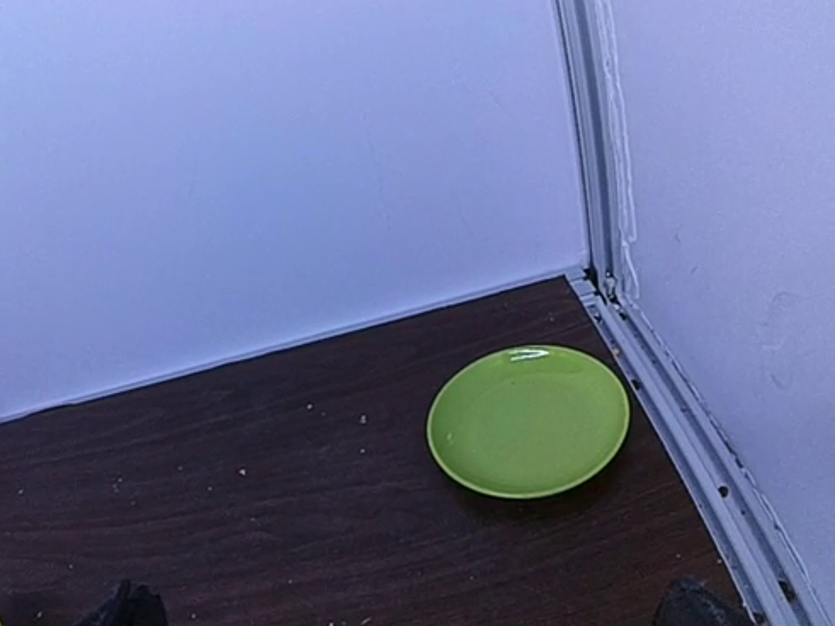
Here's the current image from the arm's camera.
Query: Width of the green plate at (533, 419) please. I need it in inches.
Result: 5.8 in
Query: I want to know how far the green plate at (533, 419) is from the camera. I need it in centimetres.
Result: 41.4 cm
